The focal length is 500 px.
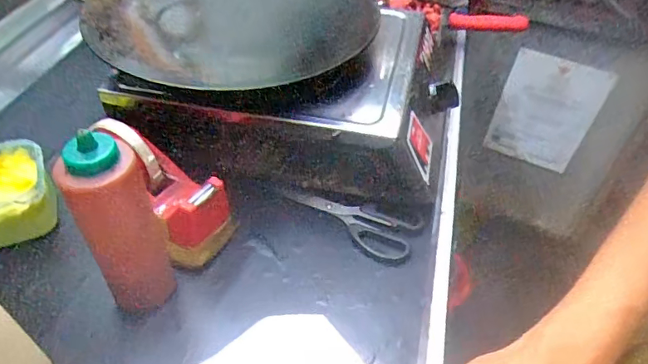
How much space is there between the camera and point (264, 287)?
0.517m

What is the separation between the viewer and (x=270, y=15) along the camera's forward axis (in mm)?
713

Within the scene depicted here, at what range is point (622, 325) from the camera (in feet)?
1.167

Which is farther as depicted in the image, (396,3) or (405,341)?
(396,3)

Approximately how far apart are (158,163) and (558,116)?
1.109 metres

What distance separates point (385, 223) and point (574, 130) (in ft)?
3.159

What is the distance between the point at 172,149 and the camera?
0.605 meters

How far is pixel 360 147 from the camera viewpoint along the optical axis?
521 millimetres

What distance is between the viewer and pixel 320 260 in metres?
0.534

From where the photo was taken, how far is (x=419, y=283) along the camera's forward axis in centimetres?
52.5

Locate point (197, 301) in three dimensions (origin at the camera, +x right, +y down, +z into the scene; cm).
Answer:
(-12.7, 11.9, 49.8)

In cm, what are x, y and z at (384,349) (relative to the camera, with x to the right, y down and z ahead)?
(5.7, 15.8, 47.0)

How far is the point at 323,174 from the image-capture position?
56.1 cm

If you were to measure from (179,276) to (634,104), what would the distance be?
3.663 feet

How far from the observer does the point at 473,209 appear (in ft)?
4.765

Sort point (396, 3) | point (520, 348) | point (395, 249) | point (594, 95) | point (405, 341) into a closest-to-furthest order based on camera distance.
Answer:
point (520, 348) < point (405, 341) < point (395, 249) < point (396, 3) < point (594, 95)

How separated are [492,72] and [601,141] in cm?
34.2

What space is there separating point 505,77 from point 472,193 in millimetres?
368

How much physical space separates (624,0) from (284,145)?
89.4 centimetres

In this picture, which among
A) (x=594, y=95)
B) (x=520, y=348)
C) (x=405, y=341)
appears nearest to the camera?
(x=520, y=348)

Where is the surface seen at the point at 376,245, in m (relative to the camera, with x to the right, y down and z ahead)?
(0.058, 0.070, 0.545)

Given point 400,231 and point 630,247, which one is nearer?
point 630,247
